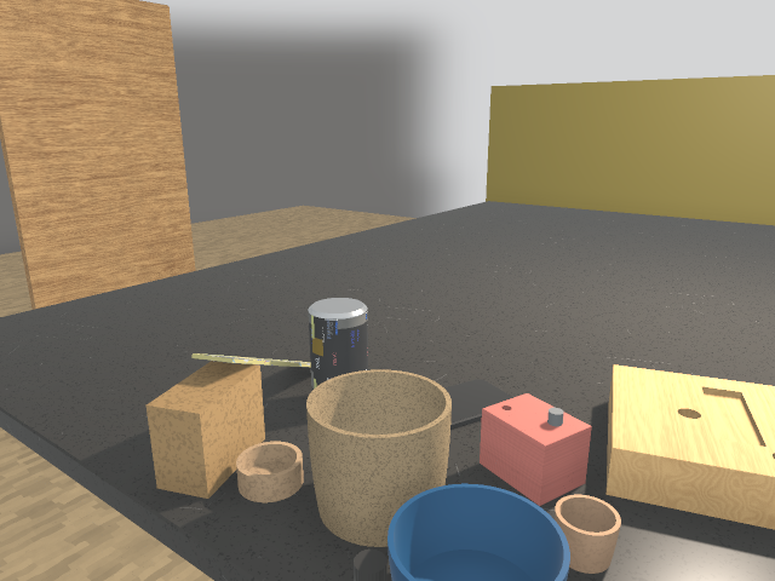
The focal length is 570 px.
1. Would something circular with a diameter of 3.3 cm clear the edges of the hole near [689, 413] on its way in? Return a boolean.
false
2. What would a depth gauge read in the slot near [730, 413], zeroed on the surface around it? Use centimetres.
0.7 cm
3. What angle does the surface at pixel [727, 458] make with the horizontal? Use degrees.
0°
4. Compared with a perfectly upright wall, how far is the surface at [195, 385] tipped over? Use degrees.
90°
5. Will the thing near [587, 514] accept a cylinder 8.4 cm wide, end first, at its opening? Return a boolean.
false
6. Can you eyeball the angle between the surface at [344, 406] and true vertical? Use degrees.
2°
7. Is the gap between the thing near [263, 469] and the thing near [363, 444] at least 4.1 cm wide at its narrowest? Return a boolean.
false
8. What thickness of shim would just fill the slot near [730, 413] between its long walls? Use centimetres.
3.7 cm
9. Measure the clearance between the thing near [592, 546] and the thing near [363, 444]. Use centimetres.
8.8 cm
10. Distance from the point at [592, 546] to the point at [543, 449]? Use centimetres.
8.7 cm
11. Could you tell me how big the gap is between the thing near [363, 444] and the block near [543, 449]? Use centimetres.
5.6 cm
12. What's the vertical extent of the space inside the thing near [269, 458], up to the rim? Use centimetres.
1.9 cm
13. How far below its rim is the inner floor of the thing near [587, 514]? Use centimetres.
3.3 cm
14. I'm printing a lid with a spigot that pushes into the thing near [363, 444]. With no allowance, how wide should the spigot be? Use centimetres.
10.9 cm
